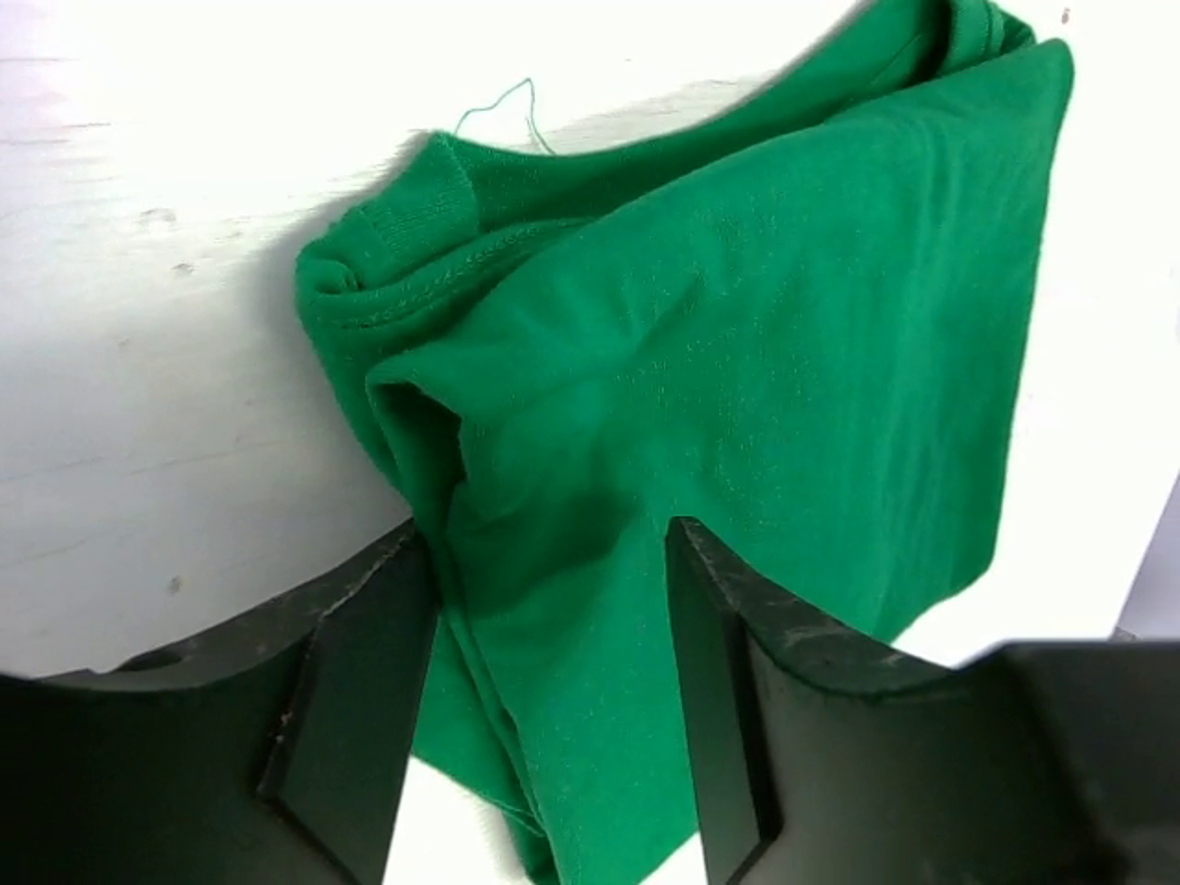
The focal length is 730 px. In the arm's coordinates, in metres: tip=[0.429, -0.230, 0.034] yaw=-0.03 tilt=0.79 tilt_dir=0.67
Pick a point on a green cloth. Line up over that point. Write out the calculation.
Green cloth: at (747, 321)
Going straight down, the gripper lands at: (550, 530)
Offset right in the image ~ 0.045 m
Offset up in the image ~ 0.039 m
Image right, in the arm's axes = (cos(yaw), sin(yaw)) = (cos(-0.03), sin(-0.03)) = (1.000, -0.030)
Image up, in the arm's axes = (-sin(yaw), cos(yaw)) = (0.030, 1.000)
Move = offset right * image right + offset up * image up = 0.045 * (1.000, -0.030) + 0.039 * (0.030, 1.000) = (0.046, 0.038) m
Target = tip + move = (0.429, -0.230) + (0.046, 0.038) = (0.475, -0.192) m
Distance to move = sqrt(0.046**2 + 0.038**2) = 0.060 m
Lined up already (within 0.02 m)? 0.060 >= 0.02, so no
